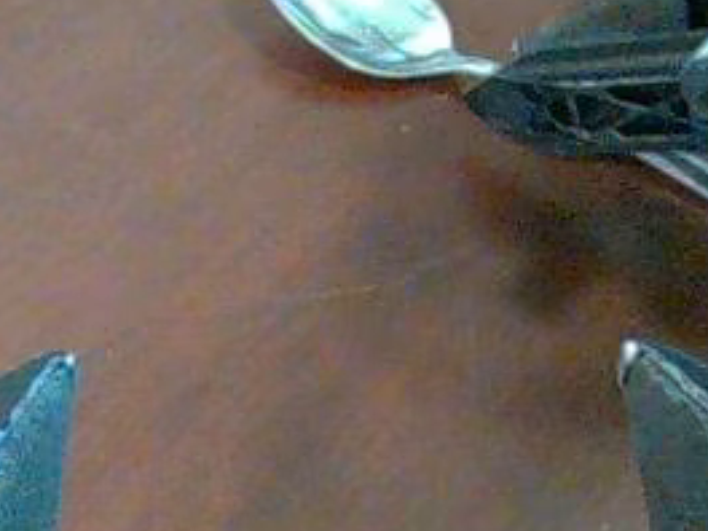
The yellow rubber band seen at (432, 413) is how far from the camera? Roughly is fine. I don't see a yellow rubber band.
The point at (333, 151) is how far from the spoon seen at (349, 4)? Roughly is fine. 0.06 metres.
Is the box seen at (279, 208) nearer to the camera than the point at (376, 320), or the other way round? I can't find the box in this picture.
